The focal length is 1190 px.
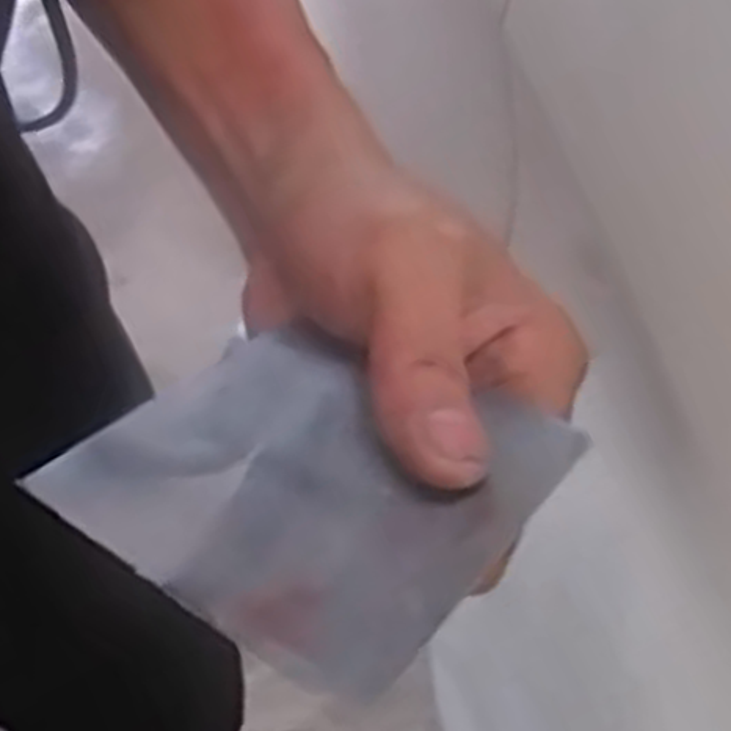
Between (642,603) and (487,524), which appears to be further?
(642,603)

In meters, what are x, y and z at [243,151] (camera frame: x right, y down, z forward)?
(-0.037, -0.065, 0.360)

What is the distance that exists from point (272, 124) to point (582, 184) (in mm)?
107

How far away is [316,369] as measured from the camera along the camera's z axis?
312 millimetres

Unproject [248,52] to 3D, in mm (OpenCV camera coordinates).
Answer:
(-36, -96, 361)

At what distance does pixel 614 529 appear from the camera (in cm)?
36.4

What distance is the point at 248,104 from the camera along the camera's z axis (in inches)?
14.12

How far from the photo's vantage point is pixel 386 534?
0.26m

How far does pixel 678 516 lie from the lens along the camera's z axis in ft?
1.08

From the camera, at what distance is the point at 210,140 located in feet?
1.21

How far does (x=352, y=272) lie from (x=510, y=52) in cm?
17.8

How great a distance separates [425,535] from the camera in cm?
25.6

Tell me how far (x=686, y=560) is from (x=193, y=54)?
0.21 m

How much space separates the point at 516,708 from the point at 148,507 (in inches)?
7.35

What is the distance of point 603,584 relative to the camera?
364mm

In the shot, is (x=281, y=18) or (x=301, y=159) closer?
(x=301, y=159)

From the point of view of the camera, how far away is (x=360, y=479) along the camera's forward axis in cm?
27.7

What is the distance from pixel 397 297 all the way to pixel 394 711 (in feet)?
3.30

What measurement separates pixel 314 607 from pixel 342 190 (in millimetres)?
120

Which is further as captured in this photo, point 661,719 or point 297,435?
point 661,719

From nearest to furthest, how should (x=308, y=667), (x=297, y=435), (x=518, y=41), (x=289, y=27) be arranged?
(x=308, y=667)
(x=297, y=435)
(x=289, y=27)
(x=518, y=41)

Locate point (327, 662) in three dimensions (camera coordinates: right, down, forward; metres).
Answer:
(-0.008, 0.058, 0.234)

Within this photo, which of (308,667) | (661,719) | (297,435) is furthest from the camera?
(661,719)
